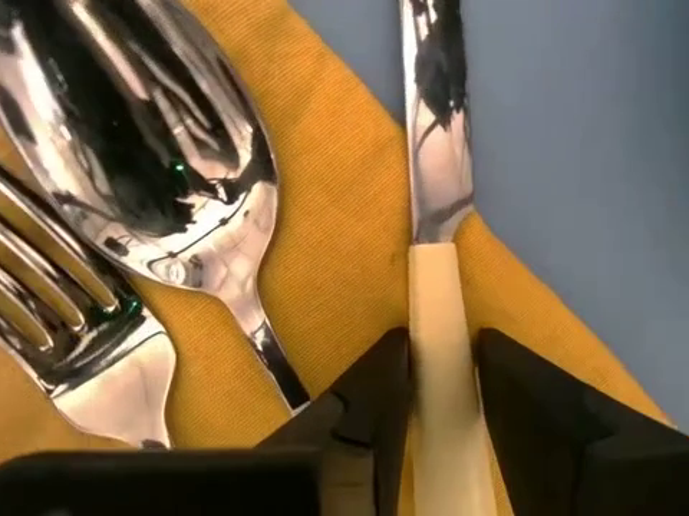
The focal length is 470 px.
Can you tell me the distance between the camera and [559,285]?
9.7cm

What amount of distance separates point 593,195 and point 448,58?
4.3 cm

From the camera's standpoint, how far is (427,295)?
91 mm

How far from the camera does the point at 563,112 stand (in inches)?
3.70

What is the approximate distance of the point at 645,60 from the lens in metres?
0.094

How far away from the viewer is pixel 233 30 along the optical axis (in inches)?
3.58

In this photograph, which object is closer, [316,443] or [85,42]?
[316,443]

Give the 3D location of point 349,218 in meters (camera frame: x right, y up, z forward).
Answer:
(0.001, 0.008, 0.094)

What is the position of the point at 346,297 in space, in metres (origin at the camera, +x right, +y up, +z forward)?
(0.001, -0.008, 0.095)

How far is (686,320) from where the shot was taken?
0.098 metres

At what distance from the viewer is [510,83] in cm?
9.3

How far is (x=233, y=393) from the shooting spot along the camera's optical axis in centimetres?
9.8

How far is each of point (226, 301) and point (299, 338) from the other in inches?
0.64

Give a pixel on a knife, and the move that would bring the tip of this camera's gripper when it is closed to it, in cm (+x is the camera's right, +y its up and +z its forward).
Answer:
(437, 201), offset (-0.3, 3.2, -1.6)

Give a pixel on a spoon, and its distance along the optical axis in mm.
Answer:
(147,129), 85 mm

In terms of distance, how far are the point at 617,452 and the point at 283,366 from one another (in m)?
0.064

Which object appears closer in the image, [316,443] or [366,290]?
[316,443]

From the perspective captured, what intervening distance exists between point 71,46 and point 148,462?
74mm

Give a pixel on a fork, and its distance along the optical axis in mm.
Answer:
(38, 310), 92 mm
